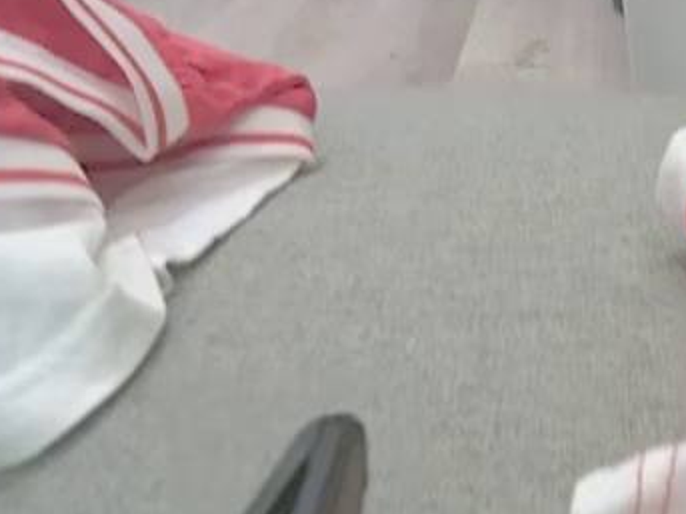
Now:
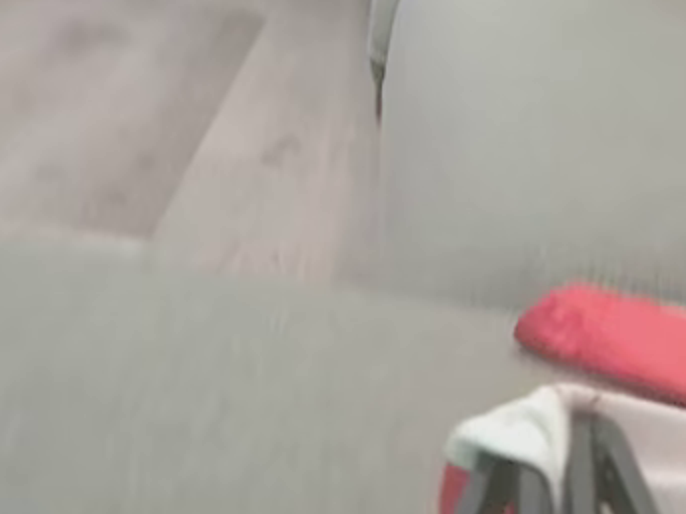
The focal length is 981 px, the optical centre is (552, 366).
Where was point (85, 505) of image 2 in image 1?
[497, 206]
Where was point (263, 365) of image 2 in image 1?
[596, 126]
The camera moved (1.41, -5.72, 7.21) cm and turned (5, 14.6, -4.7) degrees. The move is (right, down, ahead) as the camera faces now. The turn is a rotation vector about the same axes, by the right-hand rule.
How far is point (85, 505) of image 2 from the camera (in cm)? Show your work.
Match in image 1: (497, 206)
Lens distortion: small
With the camera's turn undone = (497, 206) rotated by (-5, -14.6, 4.7) degrees = (250, 273)
Disparity in y = 273 - 505 = -232 px
Pixels from centre = 273 - 366 = -93 px
Depth = (focal length * move down - pixels from centre * move ahead) / disparity = (981 * (-5.72) - (-93) * 7.21) / (-232) = (-5611.32 - (-670.53)) / (-232) = -4940.79 / (-232) = 21.3 cm
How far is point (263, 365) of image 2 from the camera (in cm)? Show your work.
Match in image 1: (596, 126)
Lens distortion: small
With the camera's turn undone = (596, 126) rotated by (-5, -14.6, 4.7) degrees = (361, 206)
Disparity in y = 206 - 365 = -159 px
Pixels from centre = 206 - 366 = -160 px
Depth = (focal length * move down - pixels from centre * move ahead) / disparity = (981 * (-5.72) - (-160) * 7.21) / (-159) = (-5611.32 - (-1153.6)) / (-159) = -4457.72 / (-159) = 28.0 cm
